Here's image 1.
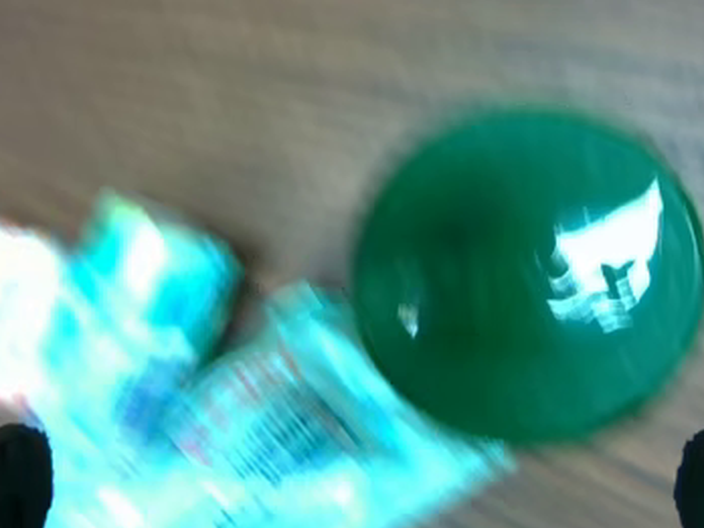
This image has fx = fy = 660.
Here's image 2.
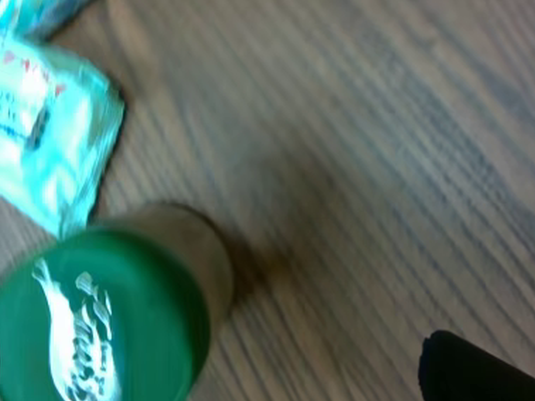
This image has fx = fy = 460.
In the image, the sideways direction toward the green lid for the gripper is left.
